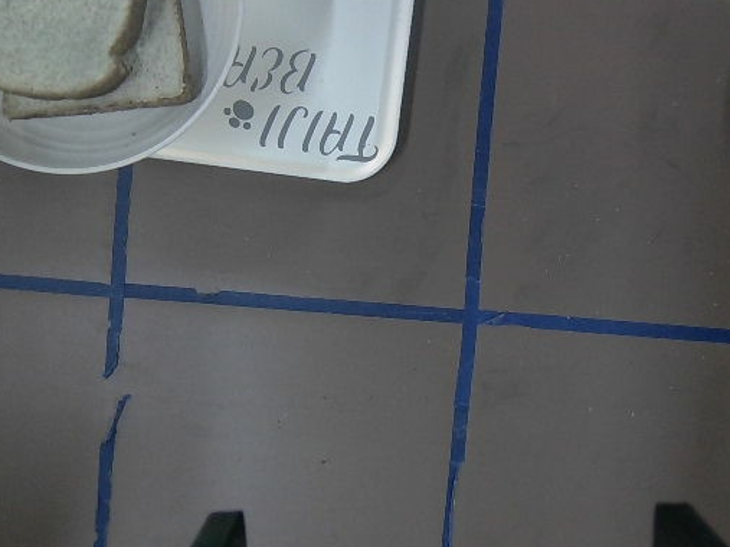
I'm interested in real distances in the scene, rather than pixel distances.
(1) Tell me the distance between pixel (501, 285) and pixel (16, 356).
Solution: Approx. 0.339 meters
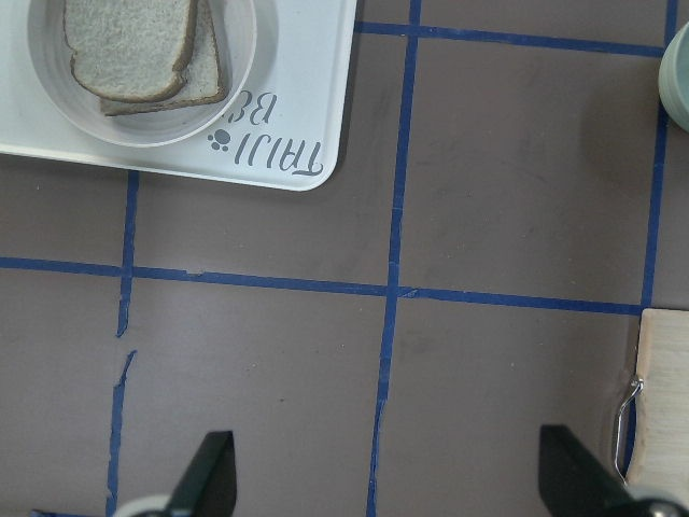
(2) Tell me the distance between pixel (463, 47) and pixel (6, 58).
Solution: Approx. 0.417 meters
